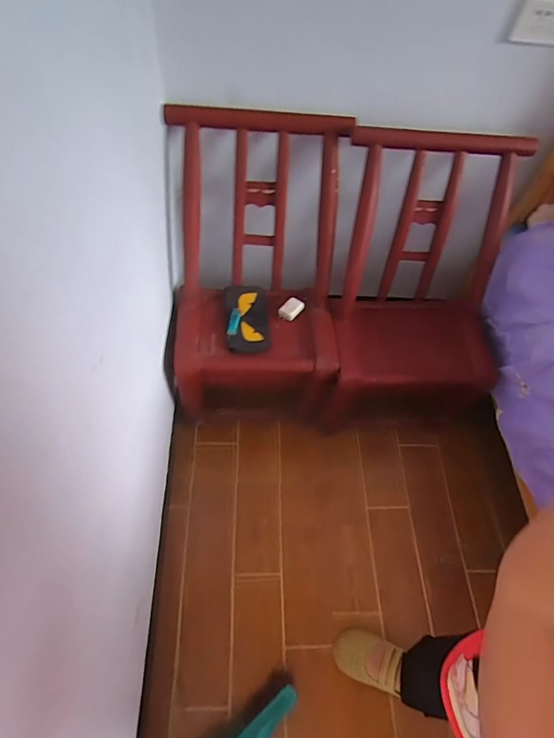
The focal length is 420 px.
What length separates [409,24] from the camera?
1.976 feet

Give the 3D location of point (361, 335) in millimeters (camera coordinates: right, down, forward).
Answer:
(216, -87, 1070)

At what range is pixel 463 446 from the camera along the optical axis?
1234 millimetres

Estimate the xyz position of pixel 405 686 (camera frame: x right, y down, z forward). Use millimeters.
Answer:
(242, 597, 781)

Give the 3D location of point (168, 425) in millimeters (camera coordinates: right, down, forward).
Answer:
(-294, 153, 1127)

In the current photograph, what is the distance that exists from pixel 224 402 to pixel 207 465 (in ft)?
0.626

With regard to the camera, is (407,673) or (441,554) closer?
(407,673)

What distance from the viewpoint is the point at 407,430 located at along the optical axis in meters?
1.240

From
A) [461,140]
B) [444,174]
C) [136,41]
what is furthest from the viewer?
[444,174]

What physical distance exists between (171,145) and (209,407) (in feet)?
2.133

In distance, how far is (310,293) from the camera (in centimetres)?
110.0

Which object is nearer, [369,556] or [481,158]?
[481,158]

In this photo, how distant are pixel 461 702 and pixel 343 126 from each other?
39.95 inches

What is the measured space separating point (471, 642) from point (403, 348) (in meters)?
0.659

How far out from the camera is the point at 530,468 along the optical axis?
2.912 feet

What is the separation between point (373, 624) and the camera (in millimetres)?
1001

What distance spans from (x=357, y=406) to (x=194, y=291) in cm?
53.3

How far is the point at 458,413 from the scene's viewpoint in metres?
1.149

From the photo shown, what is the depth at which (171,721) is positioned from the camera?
0.869 meters

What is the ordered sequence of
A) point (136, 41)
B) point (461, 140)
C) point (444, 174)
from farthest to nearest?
point (444, 174) > point (461, 140) > point (136, 41)

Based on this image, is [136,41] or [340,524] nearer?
[136,41]

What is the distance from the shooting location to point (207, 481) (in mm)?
1164

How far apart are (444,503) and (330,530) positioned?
33.9cm
